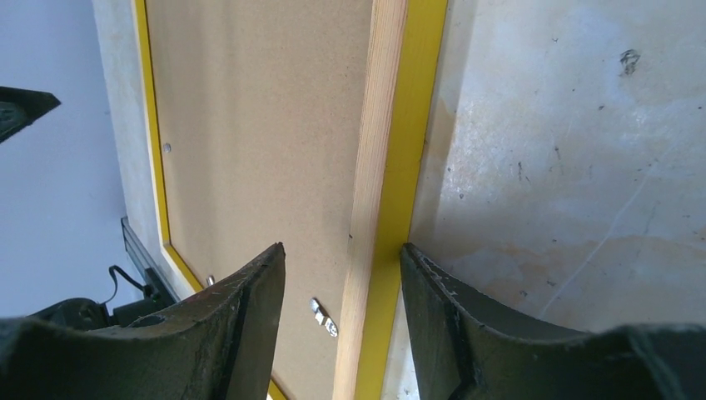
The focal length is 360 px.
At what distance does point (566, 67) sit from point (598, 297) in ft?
0.210

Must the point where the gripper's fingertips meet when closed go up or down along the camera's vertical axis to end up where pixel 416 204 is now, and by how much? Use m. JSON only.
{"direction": "up", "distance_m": 0.020}

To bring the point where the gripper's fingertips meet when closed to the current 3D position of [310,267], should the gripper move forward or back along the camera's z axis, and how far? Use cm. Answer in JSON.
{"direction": "forward", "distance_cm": 5.2}

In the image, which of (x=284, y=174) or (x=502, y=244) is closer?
(x=502, y=244)

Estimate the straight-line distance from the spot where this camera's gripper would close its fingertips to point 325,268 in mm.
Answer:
44

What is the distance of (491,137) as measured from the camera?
0.378 ft

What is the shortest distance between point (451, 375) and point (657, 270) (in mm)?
59

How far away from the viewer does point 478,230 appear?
0.125 meters

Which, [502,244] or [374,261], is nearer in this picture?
[502,244]

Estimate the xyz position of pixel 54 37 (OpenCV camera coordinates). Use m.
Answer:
(-0.487, -0.269, 0.579)

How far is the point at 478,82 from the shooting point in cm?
11.5

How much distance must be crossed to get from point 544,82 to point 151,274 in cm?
61.8

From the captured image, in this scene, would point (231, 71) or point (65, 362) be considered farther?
point (231, 71)

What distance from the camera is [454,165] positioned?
127mm

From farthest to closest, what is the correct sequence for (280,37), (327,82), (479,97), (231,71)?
(231,71)
(280,37)
(327,82)
(479,97)

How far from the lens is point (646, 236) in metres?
0.089

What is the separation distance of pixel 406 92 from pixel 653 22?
6.4cm

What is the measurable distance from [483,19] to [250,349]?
4.64 inches

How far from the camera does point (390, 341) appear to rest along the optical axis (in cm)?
16.6

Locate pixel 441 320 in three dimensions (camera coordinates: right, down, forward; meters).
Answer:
(0.022, 0.029, 0.088)

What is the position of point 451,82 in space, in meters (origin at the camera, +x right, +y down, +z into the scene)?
(0.033, -0.041, 0.122)

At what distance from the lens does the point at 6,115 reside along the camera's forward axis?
25.8cm

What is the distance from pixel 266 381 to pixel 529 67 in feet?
0.411

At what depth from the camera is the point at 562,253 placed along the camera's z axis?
105mm

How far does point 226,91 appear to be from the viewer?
0.239 m

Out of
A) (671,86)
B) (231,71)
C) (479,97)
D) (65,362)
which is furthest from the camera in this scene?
(231,71)

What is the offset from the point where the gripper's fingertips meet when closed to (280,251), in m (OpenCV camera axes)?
(-0.024, -0.002, -0.010)
